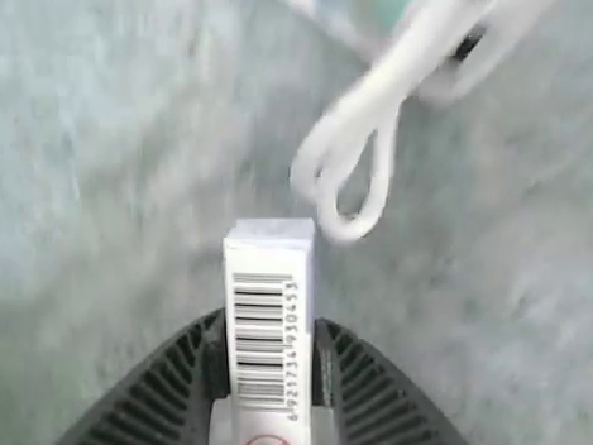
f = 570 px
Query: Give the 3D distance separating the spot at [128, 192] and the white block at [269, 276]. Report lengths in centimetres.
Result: 12.7
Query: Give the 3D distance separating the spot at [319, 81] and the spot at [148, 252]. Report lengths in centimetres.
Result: 10.6
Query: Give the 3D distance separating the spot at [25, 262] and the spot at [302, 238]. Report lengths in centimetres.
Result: 13.8
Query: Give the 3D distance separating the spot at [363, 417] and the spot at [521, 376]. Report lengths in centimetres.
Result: 14.6
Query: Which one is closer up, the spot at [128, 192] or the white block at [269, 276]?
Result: white block at [269, 276]
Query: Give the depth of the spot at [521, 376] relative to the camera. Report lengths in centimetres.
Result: 21.9
